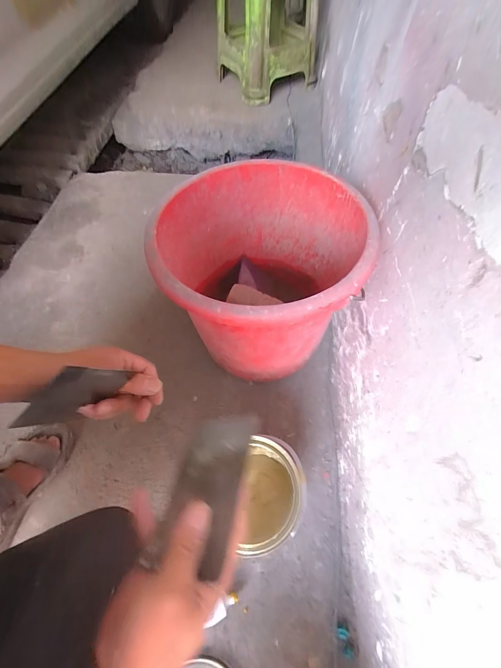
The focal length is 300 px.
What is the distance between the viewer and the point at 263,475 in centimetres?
59.5

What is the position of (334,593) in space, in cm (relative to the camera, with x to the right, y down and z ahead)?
(13.8, 42.6, 49.1)

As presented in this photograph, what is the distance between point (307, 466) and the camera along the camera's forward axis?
604mm

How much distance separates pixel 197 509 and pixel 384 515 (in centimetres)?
29.5

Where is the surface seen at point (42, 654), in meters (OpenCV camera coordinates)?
(-0.158, 0.243, 0.227)

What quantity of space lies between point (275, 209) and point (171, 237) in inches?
9.53

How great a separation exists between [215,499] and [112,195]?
1.137m

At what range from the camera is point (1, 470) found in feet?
1.832

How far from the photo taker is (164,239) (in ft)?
1.797

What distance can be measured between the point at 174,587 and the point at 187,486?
0.263 feet

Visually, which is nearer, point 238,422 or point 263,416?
point 238,422

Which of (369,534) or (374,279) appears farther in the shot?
(374,279)

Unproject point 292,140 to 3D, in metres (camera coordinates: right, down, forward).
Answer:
(0.183, -0.846, 1.308)

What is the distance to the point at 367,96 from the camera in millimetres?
679

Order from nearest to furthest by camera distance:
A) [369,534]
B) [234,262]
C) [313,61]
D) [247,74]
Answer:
[369,534] < [234,262] < [247,74] < [313,61]

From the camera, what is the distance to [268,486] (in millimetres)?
592

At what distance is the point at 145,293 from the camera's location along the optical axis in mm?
821

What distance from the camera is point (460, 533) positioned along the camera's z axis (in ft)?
0.886

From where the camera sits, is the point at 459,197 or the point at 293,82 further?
the point at 293,82

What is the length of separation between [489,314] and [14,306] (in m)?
1.085

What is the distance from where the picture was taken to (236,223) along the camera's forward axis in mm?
671

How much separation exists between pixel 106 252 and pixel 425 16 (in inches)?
33.53

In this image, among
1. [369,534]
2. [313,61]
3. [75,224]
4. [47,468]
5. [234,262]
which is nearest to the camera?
[369,534]
